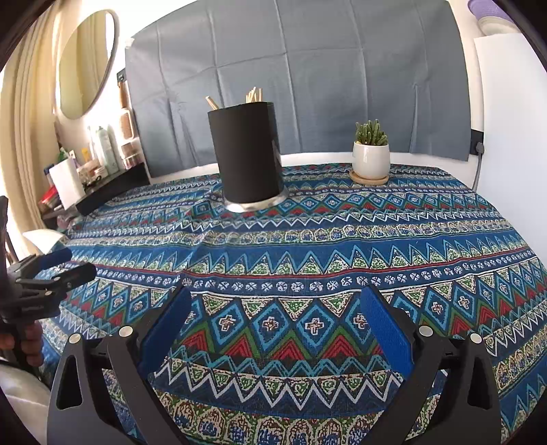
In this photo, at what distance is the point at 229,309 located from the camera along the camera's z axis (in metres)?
0.172

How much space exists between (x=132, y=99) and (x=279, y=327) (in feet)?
2.832

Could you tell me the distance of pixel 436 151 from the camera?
47.3cm

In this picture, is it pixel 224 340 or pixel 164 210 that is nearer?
pixel 224 340

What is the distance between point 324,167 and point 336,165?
28 mm

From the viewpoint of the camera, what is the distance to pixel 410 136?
0.479 metres

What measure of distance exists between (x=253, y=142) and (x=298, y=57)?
374mm

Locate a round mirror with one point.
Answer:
[85,62]

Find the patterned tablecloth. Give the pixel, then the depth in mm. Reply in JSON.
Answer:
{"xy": [342, 246], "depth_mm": 222}

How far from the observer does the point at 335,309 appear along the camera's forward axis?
157 millimetres

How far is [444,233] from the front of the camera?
206 millimetres

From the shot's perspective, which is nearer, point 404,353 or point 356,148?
point 404,353

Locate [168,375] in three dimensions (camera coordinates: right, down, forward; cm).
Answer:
(-8.0, 11.2, 11.6)

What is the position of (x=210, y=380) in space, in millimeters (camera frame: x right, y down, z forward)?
(-44, 108, 115)

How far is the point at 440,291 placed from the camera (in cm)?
14.3

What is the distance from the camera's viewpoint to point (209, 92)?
0.514 meters

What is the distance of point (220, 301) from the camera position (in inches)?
7.17

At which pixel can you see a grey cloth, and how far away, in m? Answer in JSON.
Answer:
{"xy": [301, 75], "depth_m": 0.455}

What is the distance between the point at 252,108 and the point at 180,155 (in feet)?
1.605

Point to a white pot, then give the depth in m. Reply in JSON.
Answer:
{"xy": [371, 158], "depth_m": 0.337}

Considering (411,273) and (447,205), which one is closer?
(411,273)
